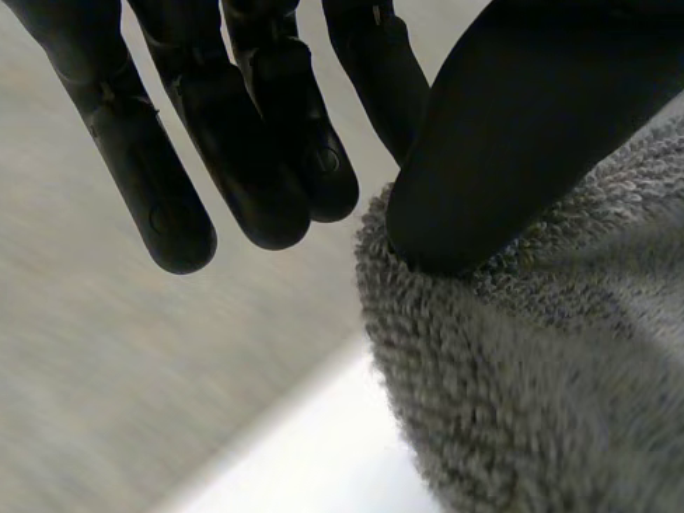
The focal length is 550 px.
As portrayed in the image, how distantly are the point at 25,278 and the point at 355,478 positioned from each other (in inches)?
13.62

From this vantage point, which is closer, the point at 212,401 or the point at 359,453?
the point at 359,453

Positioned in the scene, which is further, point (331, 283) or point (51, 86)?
point (331, 283)

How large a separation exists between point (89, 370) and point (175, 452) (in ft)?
0.39

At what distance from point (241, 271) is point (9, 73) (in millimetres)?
270

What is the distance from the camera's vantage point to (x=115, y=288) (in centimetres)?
52.2

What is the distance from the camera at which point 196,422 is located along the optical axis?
1.826 ft

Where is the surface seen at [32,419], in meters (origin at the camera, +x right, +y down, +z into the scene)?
(-0.291, 0.154, 0.514)

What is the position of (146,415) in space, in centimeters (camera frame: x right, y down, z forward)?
(-19.3, 15.7, 54.2)

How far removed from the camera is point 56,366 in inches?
20.27

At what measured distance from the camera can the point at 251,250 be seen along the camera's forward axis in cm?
55.4

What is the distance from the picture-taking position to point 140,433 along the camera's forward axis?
0.54 metres

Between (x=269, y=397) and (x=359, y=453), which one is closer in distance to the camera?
(x=359, y=453)

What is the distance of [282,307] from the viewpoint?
1.866 feet

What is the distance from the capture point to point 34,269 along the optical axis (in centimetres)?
50.1

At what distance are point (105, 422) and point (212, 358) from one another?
0.12 m

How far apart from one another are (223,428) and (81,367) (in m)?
0.15

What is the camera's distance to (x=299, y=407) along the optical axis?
0.54 m

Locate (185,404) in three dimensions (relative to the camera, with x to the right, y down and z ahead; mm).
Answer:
(-157, 149, 552)

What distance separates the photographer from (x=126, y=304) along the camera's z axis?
20.71 inches

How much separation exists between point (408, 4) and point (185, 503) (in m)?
0.55
